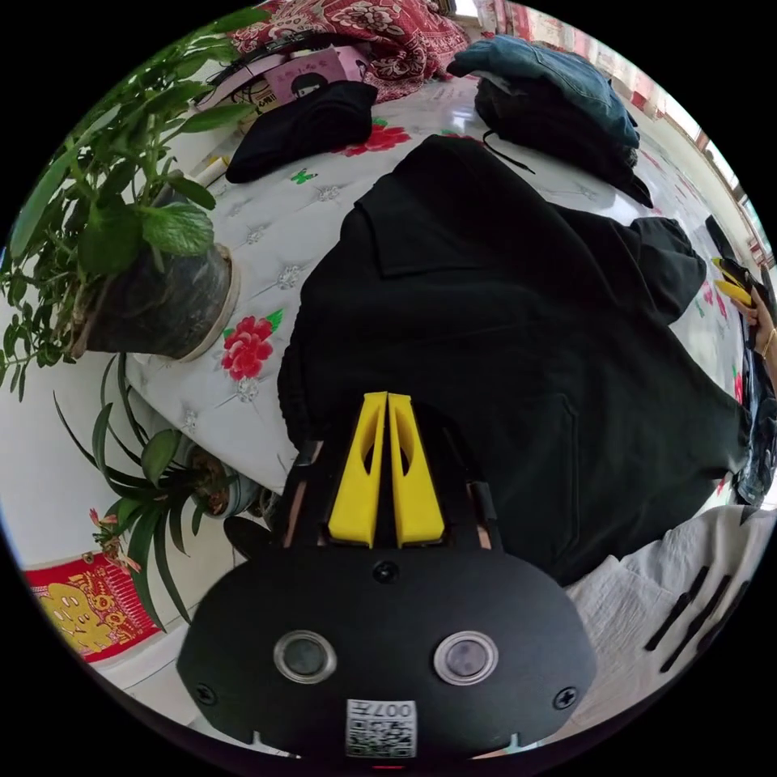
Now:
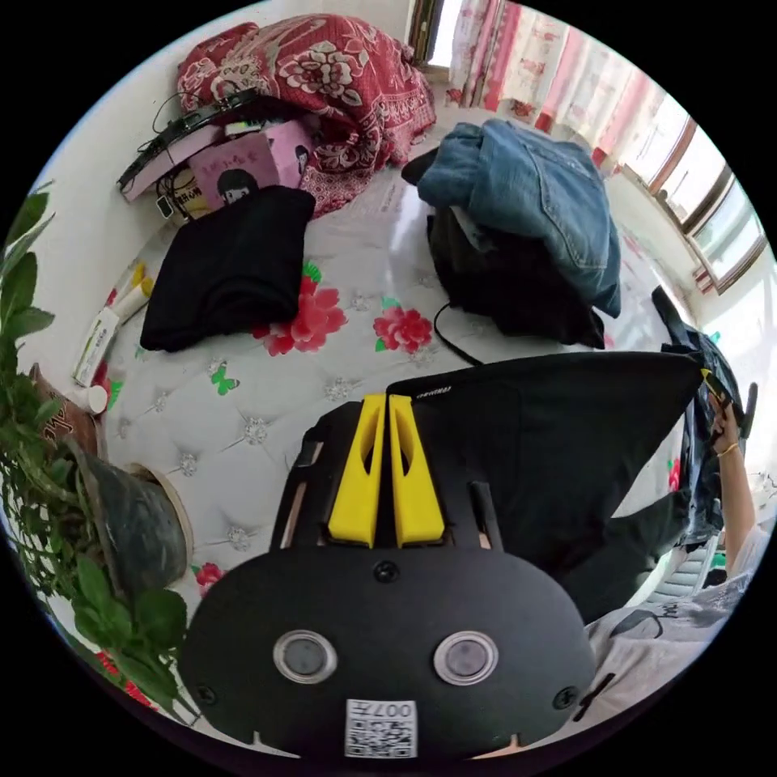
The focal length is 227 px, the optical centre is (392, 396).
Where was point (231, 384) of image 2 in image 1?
[309, 176]
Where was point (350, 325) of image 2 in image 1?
[414, 140]
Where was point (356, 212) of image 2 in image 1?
[412, 99]
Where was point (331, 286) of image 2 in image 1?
[397, 126]
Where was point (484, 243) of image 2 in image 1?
[513, 90]
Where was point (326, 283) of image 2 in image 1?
[392, 125]
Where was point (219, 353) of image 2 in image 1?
[300, 166]
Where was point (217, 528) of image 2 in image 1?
[268, 272]
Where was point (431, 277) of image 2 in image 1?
[481, 125]
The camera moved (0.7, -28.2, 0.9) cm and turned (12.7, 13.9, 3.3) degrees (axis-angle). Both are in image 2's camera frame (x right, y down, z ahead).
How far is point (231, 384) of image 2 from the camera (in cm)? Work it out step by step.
Same point in image 1: (309, 176)
Lens distortion: too large to triangulate
Depth ≈ 28.3 cm
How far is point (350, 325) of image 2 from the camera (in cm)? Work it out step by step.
Same point in image 1: (414, 140)
Lens distortion: too large to triangulate
Depth ≈ 32.5 cm
